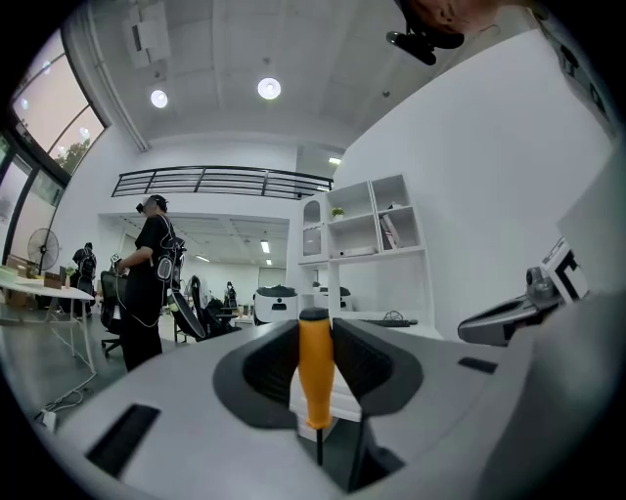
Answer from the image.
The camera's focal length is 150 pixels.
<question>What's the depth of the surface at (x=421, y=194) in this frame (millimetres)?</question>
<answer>1132 millimetres</answer>
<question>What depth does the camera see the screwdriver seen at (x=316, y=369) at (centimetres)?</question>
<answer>9.7 centimetres</answer>
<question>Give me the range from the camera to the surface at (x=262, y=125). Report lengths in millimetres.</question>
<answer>3305 millimetres</answer>
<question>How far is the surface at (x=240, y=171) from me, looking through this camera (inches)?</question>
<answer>119.7 inches</answer>
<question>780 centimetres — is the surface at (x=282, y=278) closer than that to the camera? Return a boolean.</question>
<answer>true</answer>
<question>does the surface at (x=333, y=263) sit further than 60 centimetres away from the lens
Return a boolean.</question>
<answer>true</answer>
